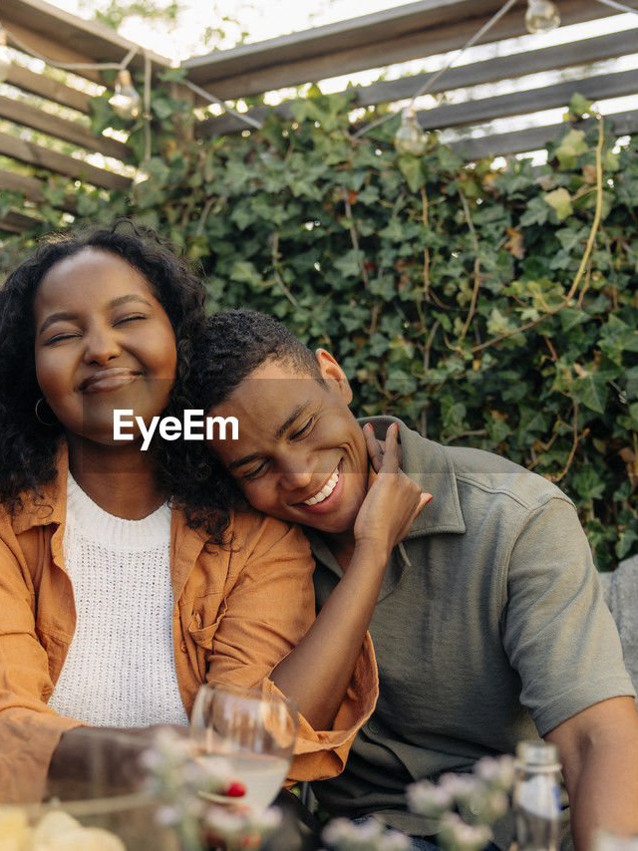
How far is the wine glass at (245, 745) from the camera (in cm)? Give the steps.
Edges: (251, 689), (251, 807)
Real size ≈ 9.8 cm
Size in the image = 807 − 689 = 118 px
Focal length ≈ 1000 px
Depth = focal length × real size / size in the image = 1000 × 9.8 / 118 = 83.1 cm
